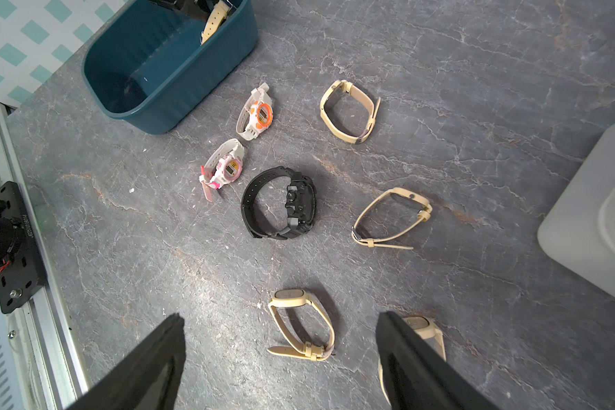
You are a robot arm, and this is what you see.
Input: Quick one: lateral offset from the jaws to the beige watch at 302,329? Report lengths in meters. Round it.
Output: I'd say 0.02 m right.
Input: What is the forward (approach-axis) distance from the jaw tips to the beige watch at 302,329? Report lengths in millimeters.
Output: Something like 94 mm.
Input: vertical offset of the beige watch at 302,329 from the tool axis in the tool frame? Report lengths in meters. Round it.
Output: It's 0.13 m down in the gripper's frame.
